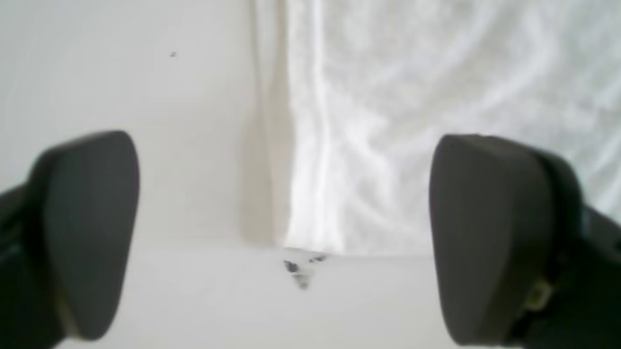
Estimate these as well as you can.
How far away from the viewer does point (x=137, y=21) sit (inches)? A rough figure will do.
Close to 9in.
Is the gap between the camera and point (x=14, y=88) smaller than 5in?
No
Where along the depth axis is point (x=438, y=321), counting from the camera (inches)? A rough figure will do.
It's roughly 8in from the lens.
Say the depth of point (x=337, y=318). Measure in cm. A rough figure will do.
About 20cm from the camera.
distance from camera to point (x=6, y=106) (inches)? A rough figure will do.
I'd say 9in.
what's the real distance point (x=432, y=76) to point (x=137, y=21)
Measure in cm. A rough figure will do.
Best guess: 15cm.
